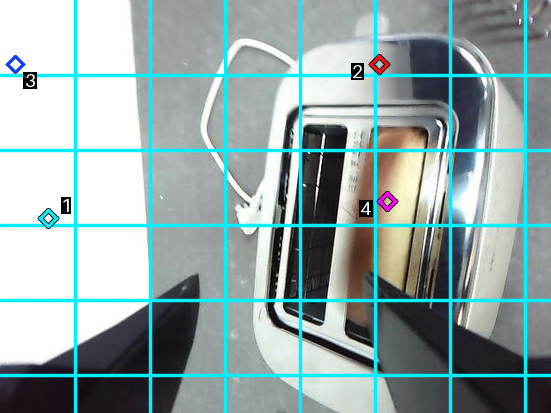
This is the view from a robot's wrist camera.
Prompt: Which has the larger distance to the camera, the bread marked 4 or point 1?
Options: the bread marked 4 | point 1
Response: point 1

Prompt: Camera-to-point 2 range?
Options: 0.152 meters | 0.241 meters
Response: 0.241 meters

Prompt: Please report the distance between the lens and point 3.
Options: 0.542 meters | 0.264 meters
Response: 0.542 meters

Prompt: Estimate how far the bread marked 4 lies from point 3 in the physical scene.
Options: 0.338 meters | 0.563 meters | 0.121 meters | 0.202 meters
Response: 0.563 meters

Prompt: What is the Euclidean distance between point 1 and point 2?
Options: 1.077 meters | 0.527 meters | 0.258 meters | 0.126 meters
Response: 0.527 meters

